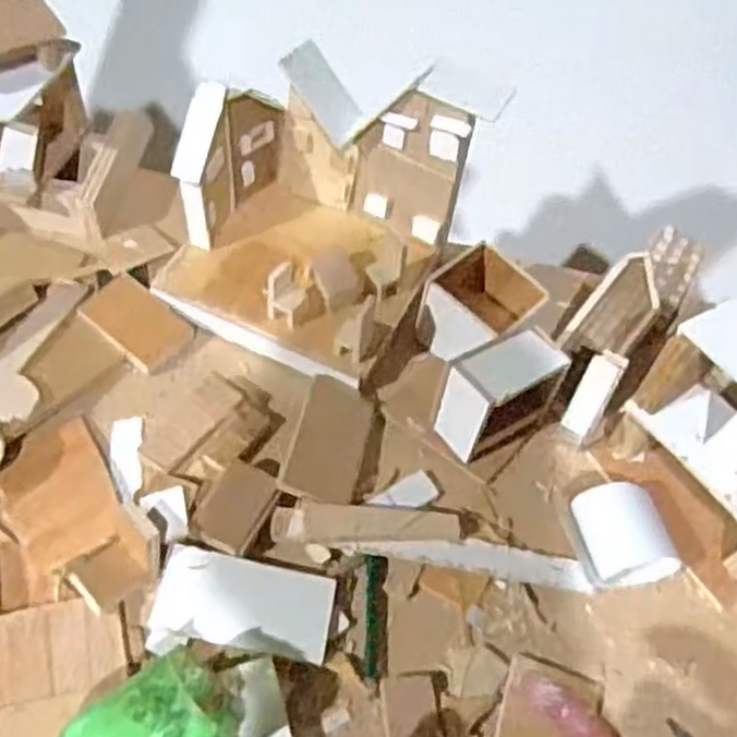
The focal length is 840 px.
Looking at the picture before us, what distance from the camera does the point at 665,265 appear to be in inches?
25.51

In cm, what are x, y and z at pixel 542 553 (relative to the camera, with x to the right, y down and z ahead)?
(11.0, 11.7, 53.7)

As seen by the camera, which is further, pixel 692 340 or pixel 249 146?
pixel 249 146

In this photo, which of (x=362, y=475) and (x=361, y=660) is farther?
(x=362, y=475)

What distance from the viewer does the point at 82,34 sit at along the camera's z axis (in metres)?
1.01

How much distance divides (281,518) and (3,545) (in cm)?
17.1

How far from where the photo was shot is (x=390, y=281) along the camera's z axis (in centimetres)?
61.5

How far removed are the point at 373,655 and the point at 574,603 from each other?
0.13 meters

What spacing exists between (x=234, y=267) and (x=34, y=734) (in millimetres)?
334

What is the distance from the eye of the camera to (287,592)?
49.9 cm

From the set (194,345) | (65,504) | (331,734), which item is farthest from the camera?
(194,345)

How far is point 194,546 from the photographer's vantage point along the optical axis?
51.0cm

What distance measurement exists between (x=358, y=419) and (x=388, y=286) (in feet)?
0.34

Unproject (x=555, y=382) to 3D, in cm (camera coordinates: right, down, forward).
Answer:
(12.4, 0.9, 56.4)

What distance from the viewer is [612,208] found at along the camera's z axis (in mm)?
1014

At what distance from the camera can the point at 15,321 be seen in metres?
0.57

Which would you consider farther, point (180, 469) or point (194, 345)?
point (194, 345)

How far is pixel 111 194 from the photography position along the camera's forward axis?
65.5 cm

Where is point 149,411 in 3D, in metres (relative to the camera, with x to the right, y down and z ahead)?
(-0.151, 0.030, 0.572)

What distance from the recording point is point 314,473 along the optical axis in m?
0.54

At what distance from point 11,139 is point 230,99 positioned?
0.18 m

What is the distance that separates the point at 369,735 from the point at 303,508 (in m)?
0.13

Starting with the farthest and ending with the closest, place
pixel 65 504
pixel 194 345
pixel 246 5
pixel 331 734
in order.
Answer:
pixel 246 5 > pixel 194 345 > pixel 65 504 > pixel 331 734
